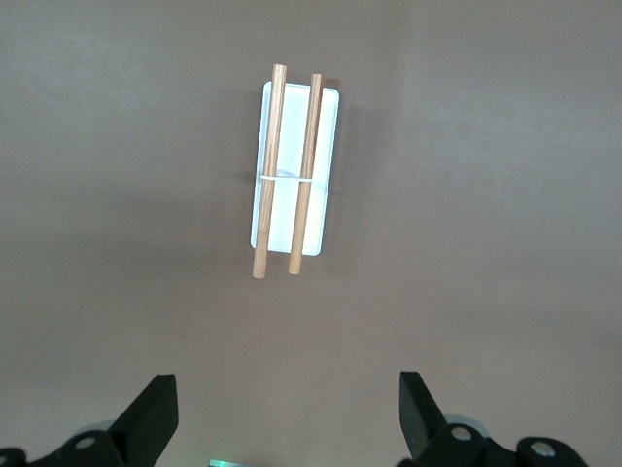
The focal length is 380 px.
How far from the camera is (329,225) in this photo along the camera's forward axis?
1.840 feet

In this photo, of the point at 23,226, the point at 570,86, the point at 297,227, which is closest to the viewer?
the point at 297,227

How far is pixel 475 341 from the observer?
0.600 meters

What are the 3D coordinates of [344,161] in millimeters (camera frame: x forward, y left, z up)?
(540, -44, 110)

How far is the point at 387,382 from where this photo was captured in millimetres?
619

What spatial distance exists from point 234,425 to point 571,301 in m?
0.586

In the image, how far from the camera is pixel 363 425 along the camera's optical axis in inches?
25.14

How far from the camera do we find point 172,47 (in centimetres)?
51.0

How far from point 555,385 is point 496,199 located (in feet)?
1.093

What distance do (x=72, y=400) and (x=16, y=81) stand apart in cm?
50.8

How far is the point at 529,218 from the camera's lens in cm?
55.4

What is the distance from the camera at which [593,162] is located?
0.534 meters

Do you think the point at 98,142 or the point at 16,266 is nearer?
the point at 98,142

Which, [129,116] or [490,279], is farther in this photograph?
[490,279]

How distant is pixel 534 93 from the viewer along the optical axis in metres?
0.515

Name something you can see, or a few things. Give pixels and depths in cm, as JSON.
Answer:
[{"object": "rack", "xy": [308, 164], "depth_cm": 44.4}]

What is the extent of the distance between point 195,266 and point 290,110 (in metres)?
0.272

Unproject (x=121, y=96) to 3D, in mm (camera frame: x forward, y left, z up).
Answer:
(525, 270, 198)
